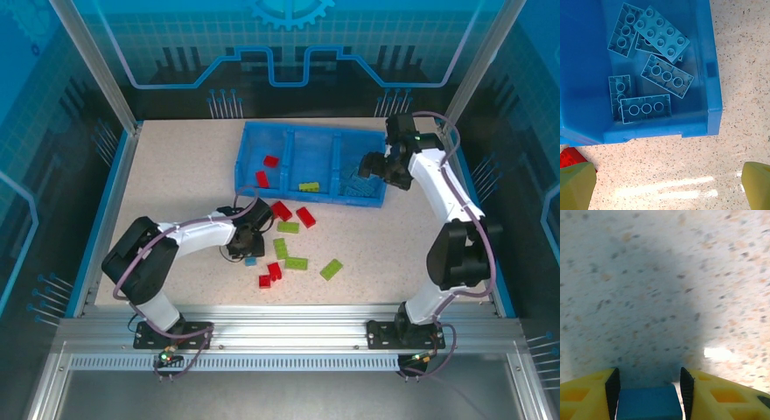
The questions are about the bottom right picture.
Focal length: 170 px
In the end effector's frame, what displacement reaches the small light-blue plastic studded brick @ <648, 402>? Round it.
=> 0 cm to the left; 1 cm down; 1 cm back
